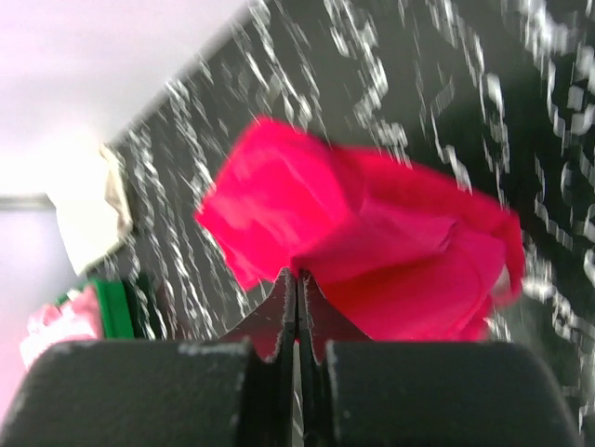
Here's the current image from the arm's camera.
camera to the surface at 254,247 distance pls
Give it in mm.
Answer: 518 mm
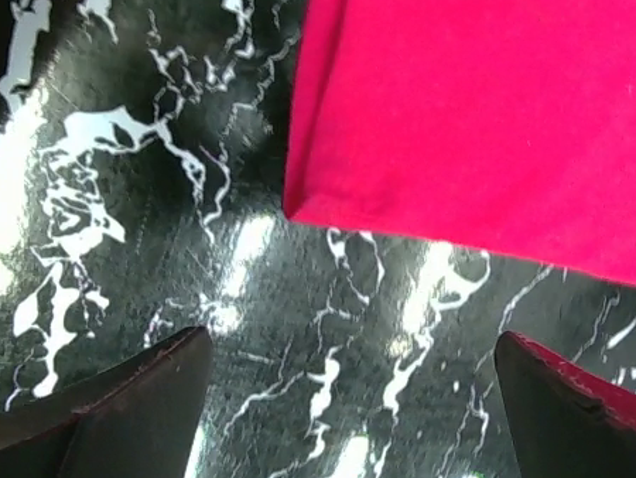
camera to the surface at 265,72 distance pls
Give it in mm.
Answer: 178 mm
